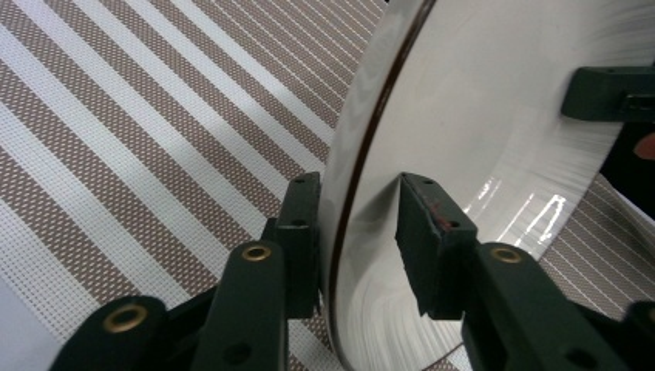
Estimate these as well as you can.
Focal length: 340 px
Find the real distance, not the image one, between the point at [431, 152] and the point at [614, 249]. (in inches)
7.9 inches or so.

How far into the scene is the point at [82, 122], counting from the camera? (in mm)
Somewhere near 147 millimetres.

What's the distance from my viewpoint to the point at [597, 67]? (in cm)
Around 15.4 centimetres.

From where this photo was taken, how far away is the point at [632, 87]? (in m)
Its depth is about 0.147 metres.

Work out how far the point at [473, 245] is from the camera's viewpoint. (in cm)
7.2 centimetres, roughly.

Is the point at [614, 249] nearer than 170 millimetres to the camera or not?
nope

